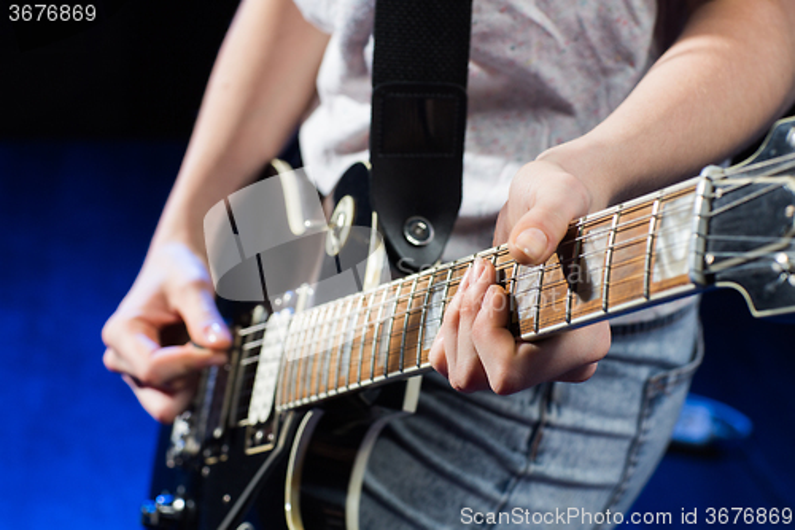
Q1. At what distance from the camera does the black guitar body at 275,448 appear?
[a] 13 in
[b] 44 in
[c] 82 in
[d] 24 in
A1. d

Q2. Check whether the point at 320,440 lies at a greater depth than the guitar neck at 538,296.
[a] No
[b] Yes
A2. b

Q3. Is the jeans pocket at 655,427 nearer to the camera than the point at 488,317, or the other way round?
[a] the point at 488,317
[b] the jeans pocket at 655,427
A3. a

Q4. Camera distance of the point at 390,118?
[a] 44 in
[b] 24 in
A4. b

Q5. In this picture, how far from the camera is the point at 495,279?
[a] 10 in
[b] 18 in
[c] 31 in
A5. b

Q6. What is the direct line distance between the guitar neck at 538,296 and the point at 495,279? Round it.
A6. 1 in

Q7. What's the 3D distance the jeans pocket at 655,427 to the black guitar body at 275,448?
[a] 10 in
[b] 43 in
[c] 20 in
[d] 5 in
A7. a

